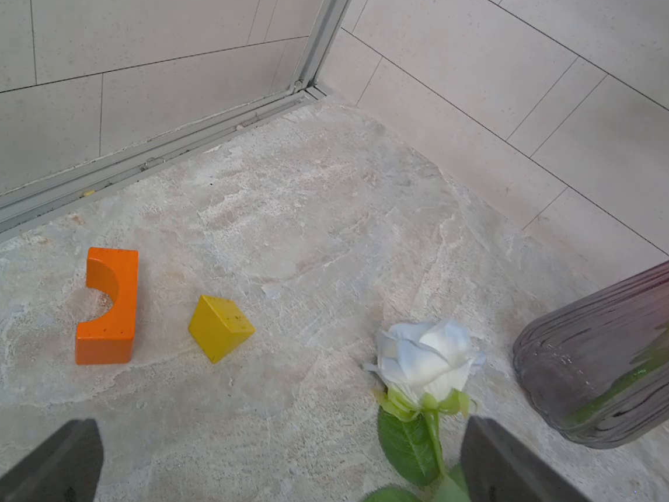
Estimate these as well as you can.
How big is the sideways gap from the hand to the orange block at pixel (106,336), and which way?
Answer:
9.8 cm left
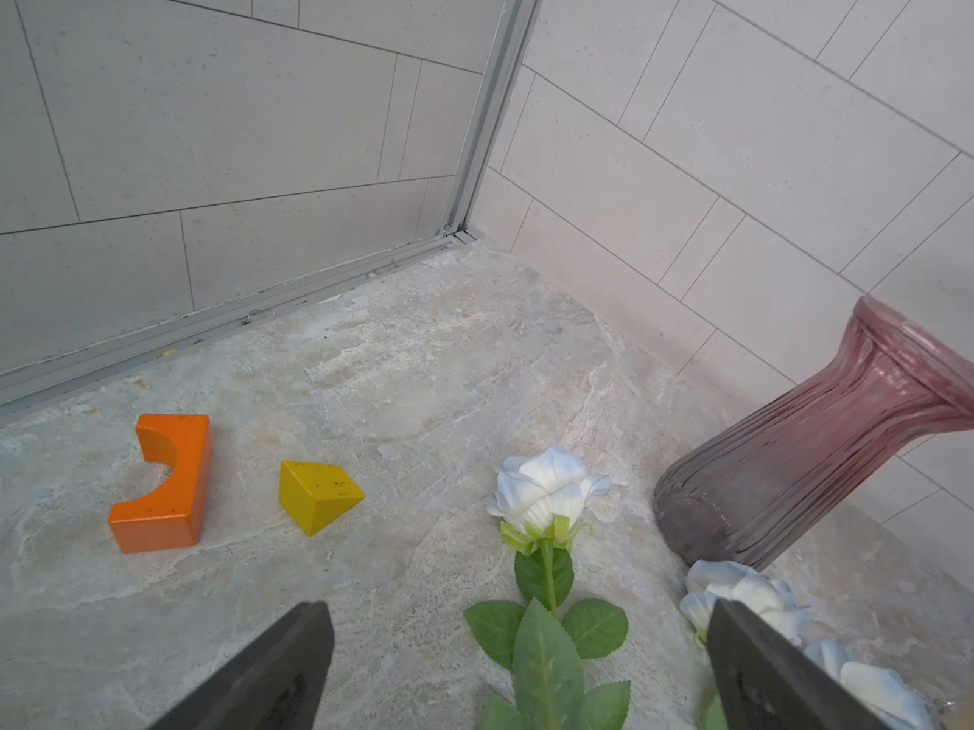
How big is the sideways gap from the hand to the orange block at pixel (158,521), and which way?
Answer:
17.1 cm left
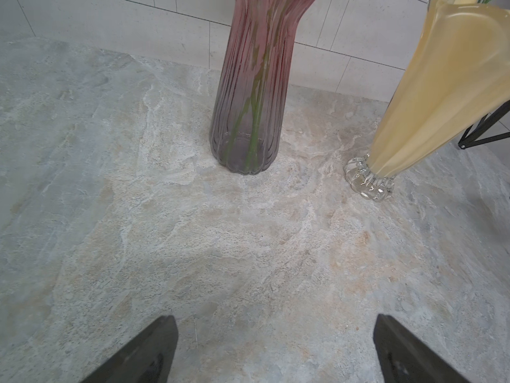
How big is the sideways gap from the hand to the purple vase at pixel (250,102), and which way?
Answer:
3.2 cm left
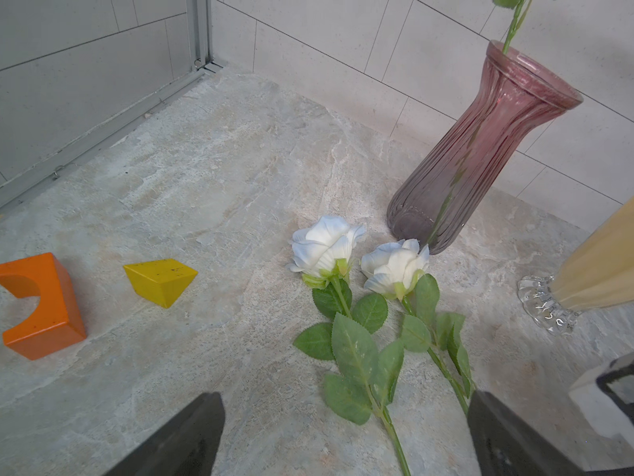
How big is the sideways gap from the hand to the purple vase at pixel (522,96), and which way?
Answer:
15.6 cm right
